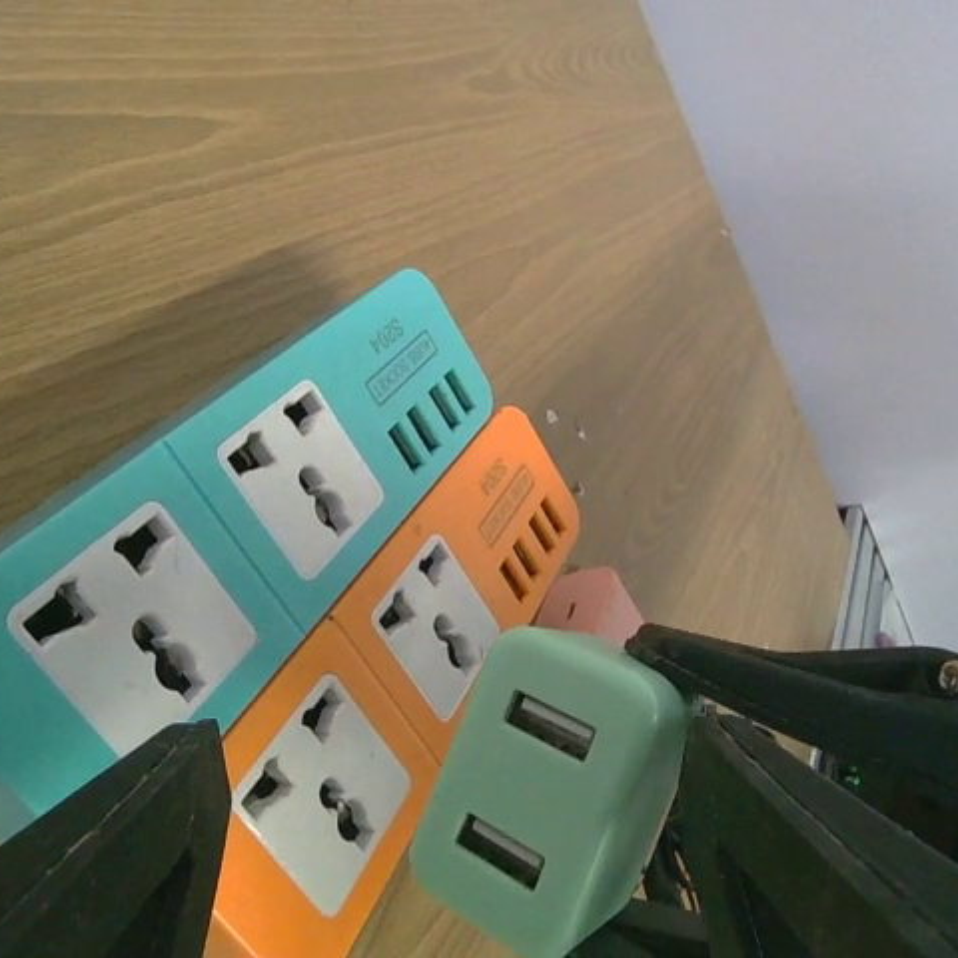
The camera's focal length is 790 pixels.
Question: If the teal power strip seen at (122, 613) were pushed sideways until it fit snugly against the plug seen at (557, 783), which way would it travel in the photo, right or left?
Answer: right

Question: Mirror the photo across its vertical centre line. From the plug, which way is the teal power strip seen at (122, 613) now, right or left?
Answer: right

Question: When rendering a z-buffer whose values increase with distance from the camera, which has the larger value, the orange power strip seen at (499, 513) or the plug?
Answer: the orange power strip

